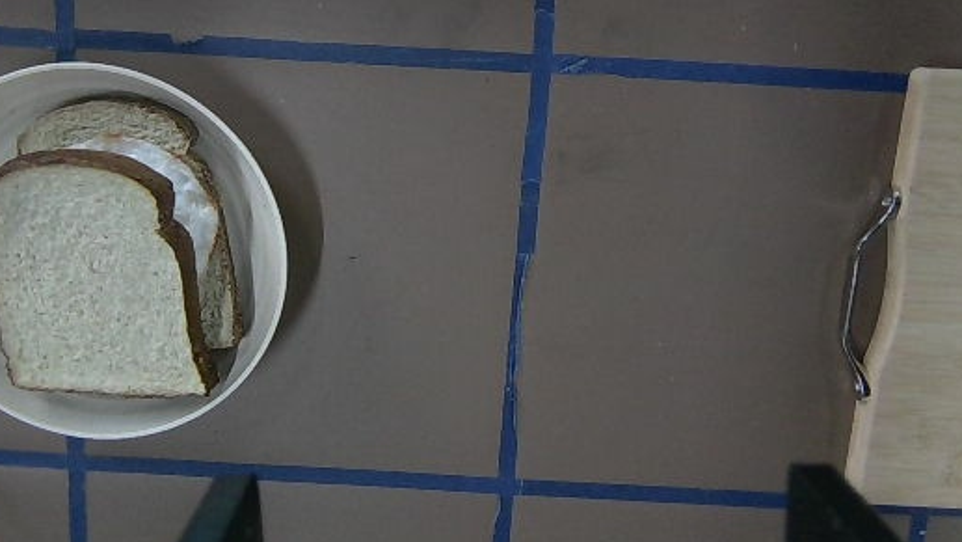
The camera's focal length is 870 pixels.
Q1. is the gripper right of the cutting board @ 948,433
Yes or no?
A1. no

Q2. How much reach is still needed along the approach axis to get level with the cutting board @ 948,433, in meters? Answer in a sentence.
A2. The gripper's remaining advance to be level with the cutting board @ 948,433 is 0.294 m.

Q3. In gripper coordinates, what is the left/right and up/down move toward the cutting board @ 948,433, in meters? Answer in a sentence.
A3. The in-plane displacement from the gripper axis to the cutting board @ 948,433 amounts to 0.253 m to the right and 0.113 m down.

